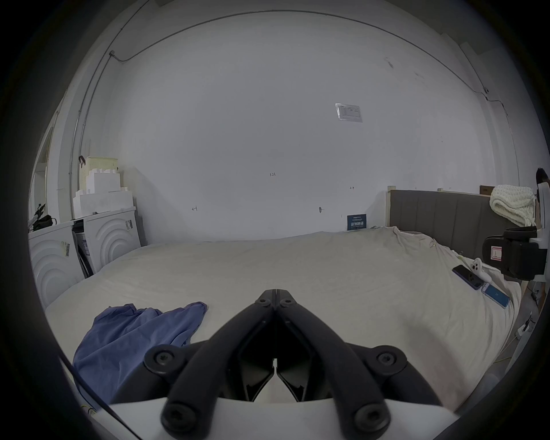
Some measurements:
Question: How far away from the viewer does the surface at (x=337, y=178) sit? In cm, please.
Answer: 115.0

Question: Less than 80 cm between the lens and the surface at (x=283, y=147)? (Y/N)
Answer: N

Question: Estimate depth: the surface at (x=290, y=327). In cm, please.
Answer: 7.0

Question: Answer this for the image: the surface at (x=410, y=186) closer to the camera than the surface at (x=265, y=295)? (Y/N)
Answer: N

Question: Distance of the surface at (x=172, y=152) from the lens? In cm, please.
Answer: 111.5

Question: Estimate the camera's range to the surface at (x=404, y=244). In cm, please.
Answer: 70.2

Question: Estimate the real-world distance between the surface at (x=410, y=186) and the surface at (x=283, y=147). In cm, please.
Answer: 121.4

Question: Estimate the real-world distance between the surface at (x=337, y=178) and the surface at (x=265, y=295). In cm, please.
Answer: 121.1

